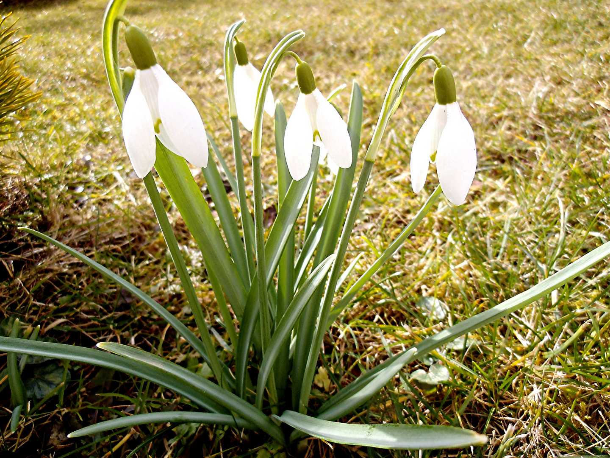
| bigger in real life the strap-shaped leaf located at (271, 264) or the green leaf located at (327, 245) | the green leaf |
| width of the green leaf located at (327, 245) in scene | 0.8 cm |
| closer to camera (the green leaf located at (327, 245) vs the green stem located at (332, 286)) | the green stem |
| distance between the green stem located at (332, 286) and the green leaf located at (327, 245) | 2.9 cm |
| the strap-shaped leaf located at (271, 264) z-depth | 16.3 cm |
